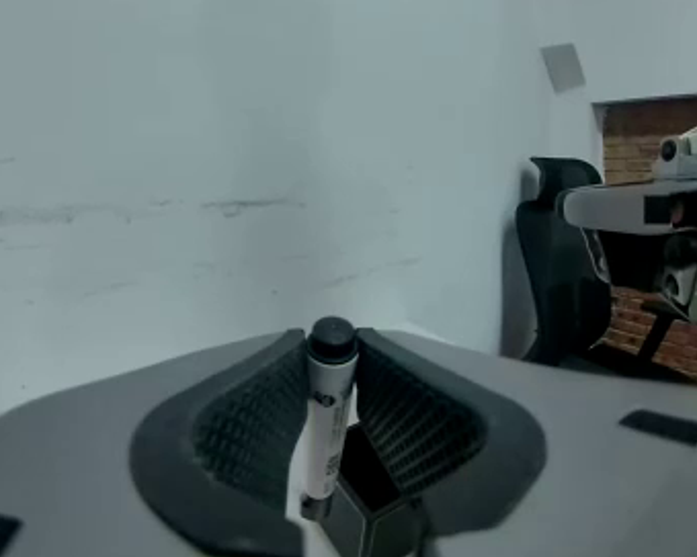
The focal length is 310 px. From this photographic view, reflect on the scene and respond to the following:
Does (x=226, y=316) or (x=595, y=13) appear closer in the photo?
(x=226, y=316)

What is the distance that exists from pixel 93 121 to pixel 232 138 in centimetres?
18.5

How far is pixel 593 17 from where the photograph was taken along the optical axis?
822 millimetres

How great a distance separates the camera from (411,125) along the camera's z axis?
22.77 inches

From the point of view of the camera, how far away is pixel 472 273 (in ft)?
2.80

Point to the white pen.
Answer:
(324, 424)

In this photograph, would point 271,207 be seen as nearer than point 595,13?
Yes

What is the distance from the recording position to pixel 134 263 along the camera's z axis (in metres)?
0.35

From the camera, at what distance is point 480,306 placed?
930 mm

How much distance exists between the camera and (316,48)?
406 millimetres

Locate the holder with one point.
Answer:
(382,517)

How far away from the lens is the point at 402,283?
0.67m

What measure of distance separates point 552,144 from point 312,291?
125.0cm

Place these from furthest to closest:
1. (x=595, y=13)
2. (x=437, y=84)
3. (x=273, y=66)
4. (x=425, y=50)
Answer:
1. (x=595, y=13)
2. (x=437, y=84)
3. (x=425, y=50)
4. (x=273, y=66)

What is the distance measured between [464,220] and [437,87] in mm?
342

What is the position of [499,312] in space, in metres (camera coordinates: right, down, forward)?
(0.504, 0.131, 1.033)

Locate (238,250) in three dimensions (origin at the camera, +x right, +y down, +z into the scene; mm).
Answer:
(-159, -35, 436)

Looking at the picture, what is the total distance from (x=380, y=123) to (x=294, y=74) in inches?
7.76

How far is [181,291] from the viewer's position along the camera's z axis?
0.40 metres
